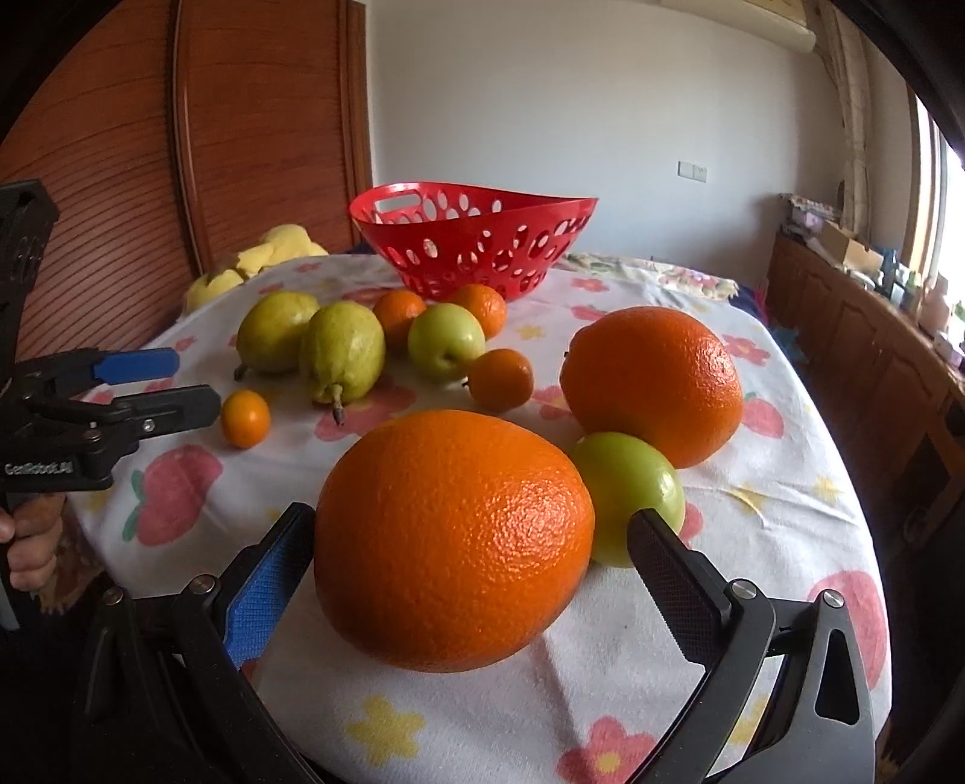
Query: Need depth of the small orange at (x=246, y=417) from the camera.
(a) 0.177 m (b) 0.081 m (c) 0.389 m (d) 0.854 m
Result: (a)
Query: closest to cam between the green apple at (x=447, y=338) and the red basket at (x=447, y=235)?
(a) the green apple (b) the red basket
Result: (a)
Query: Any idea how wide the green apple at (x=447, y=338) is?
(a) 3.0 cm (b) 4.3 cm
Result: (b)
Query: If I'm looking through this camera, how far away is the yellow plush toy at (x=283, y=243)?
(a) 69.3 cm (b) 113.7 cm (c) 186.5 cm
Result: (a)
